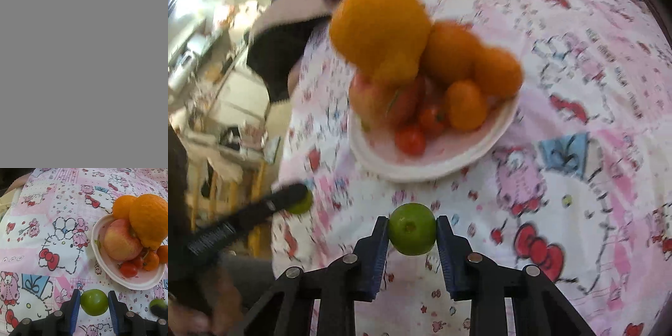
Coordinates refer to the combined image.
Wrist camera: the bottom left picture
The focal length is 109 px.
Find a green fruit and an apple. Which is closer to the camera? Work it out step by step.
Green fruit: pixel (94, 304), depth ~ 10.9 cm
Apple: pixel (121, 240), depth ~ 17.6 cm
Compare the depths: 10.9 < 17.6
Closer to the camera: green fruit
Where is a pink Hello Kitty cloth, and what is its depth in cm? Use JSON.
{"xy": [57, 240], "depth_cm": 21.3}
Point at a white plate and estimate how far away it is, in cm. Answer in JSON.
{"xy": [137, 284], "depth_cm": 20.4}
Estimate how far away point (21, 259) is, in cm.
17.1
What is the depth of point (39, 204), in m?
0.226
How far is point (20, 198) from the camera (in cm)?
22.1
